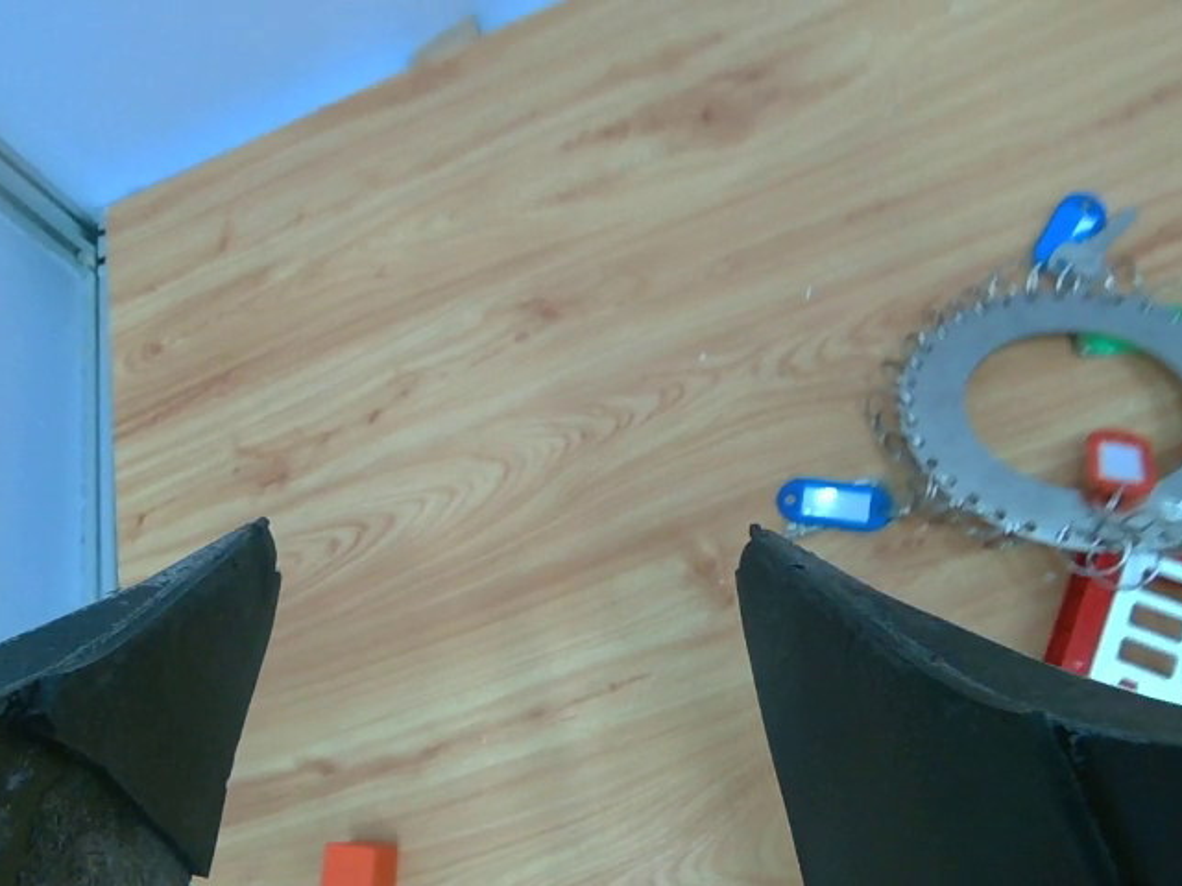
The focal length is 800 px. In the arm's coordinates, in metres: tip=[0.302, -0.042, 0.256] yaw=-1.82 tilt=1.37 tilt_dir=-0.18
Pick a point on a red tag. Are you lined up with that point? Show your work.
Red tag: pixel (1116, 462)
Spot straight below the gripper: (667, 722)
Error right in the picture: about 0.189 m
Error up in the picture: about 0.088 m
Picture right, in the arm's axes = (cos(yaw), sin(yaw)) = (cos(-1.82), sin(-1.82)) = (-0.247, -0.969)
Picture up, in the arm's axes = (-sin(yaw), cos(yaw)) = (0.969, -0.247)
Move = error right * picture right + error up * picture up = 0.189 * (-0.247, -0.969) + 0.088 * (0.969, -0.247) = (0.039, -0.205) m
Target = tip + move = (0.302, -0.042) + (0.039, -0.205) = (0.341, -0.247) m
Length of the move = sqrt(0.039^2 + (-0.205)^2) = 0.209 m
Lined up (within 0.02 m)? 0.209 >= 0.02, so no
